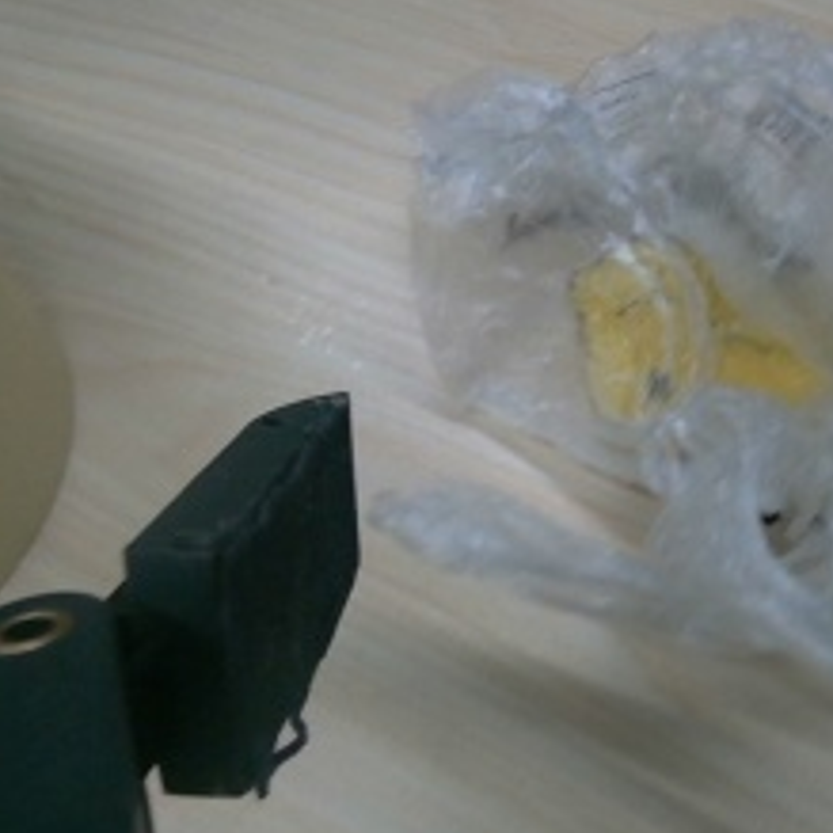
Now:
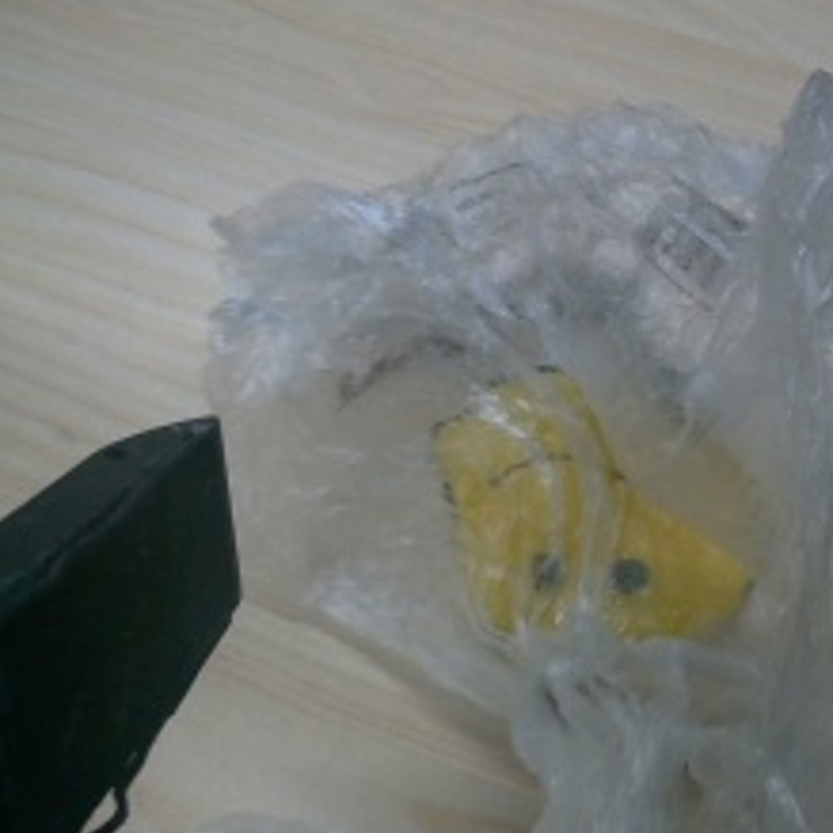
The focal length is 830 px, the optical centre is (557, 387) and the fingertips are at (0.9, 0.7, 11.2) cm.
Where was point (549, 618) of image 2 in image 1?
[661, 412]
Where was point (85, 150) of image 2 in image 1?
[281, 74]
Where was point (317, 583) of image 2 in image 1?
[475, 386]
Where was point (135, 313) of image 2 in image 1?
[321, 194]
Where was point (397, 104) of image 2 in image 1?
[532, 50]
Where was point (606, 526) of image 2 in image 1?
[709, 350]
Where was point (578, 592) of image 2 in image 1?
[685, 396]
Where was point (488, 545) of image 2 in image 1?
[615, 358]
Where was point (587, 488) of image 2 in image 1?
[694, 321]
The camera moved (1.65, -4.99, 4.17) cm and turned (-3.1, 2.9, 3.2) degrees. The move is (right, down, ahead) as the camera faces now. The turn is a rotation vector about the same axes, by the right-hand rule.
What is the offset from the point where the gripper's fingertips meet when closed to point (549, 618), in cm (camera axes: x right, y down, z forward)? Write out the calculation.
Same point in image 1: (661, 412)
Lens distortion: small
Corrected for the turn = (661, 412) rotated by (3.1, -2.9, -3.2) degrees = (619, 362)
Disparity in y = 362 − 618 = -256 px
Pixels from centre = 362 − 387 = -25 px
Depth = (focal length × move down − pixels from centre × move ahead) / disparity = (830 × (-4.99) − (-25) × 4.17) / (-256) = (-4141.7 − (-104.25)) / (-256) = -4037.45 / (-256) = 15.8 cm
Right of the camera = (x − centre x) × depth / focal length = (549 − 557) × 15.8 / 830 = -0.2 cm
Down from the camera = (y − centre y) × depth / focal length = (618 − 387) × 15.8 / 830 = 4.4 cm
From the fingertips = (right, down, depth) − fingertips = (-0.2, 4.4, 15.8) − (0.9, 0.7, 11.2) = (-1.1, 3.7, 4.6) cm
Between the fingers? no
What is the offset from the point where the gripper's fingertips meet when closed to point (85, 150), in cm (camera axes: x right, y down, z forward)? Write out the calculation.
Same point in image 1: (281, 74)
Lens distortion: small
Corrected for the turn = (281, 74) rotated by (3.1, -2.9, -3.2) degrees = (208, 33)
Disparity in x = 208 − 85 = 123 px
Pixels from centre = 208 − 557 = -349 px
Depth = (focal length × move right − pixels from centre × move ahead) / disparity = (830 × 1.65 − (-349) × 4.17) / 123 = (1369.5 − (-1455.33)) / 123 = 2824.83 / 123 = 23.0 cm
Right of the camera = (x − centre x) × depth / focal length = (85 − 557) × 23.0 / 830 = -13.1 cm
Down from the camera = (y − centre y) × depth / focal length = (150 − 387) × 23.0 / 830 = -6.6 cm
From the fingertips = (right, down, depth) − fingertips = (-13.1, -6.6, 23.0) − (0.9, 0.7, 11.2) = (-14.0, -7.3, 11.8) cm
Between the fingers? no
